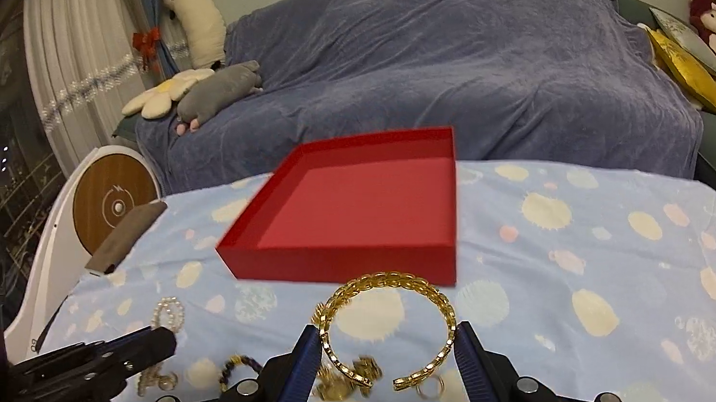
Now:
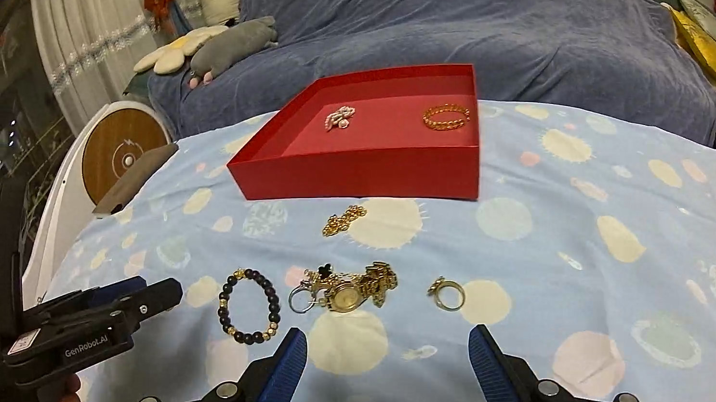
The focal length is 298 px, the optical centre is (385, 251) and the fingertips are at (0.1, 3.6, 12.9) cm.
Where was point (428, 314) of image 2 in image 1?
out of view
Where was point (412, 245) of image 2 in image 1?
[395, 337]
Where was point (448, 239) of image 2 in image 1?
[429, 330]
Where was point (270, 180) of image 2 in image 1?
[257, 263]
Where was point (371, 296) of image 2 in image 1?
[359, 387]
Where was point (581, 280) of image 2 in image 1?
[555, 362]
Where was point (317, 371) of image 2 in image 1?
out of view
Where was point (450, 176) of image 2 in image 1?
[429, 263]
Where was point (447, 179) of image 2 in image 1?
[426, 265]
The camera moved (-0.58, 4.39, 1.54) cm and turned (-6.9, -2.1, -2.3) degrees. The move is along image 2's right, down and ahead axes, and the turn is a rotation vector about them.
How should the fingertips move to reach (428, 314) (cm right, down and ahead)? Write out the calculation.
In image 1: out of view, so can't triangulate
Depth by eye ≈ 18.0 cm
Right of the camera = (x − centre x) × depth ÷ focal length = (428 − 385) × 18.0 ÷ 298 = 2.6 cm
Down from the camera = (y − centre y) × depth ÷ focal length = (314 − 251) × 18.0 ÷ 298 = 3.8 cm
Offset = (right, down, depth) − fingertips = (2.6, 3.8, 18.0) − (0.1, 3.6, 12.9) = (2.5, 0.2, 5.1) cm
Between the fingers? no
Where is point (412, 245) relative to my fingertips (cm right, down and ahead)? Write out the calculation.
In image 1: (395, 337)
Lens distortion: small
With the camera's turn undone = (395, 337) rotated by (6.9, 2.1, 2.3) degrees = (403, 300)
Parallax in y = 300 − 245 = 55 px
Pixels from centre = 300 − 251 = 49 px
Depth = (focal length × move down − pixels from centre × move ahead) ÷ parallax = (298 × 4.39 − 49 × 1.54) ÷ 55 = (1308.22 − 75.46) ÷ 55 = 1232.76 ÷ 55 = 22.4 cm
Right of the camera = (x − centre x) × depth ÷ focal length = (412 − 385) × 22.4 ÷ 298 = 2.0 cm
Down from the camera = (y − centre y) × depth ÷ focal length = (245 − 251) × 22.4 ÷ 298 = -0.5 cm
Offset = (right, down, depth) − fingertips = (2.0, -0.5, 22.4) − (0.1, 3.6, 12.9) = (1.9, -4.1, 9.5) cm
Between the fingers? no
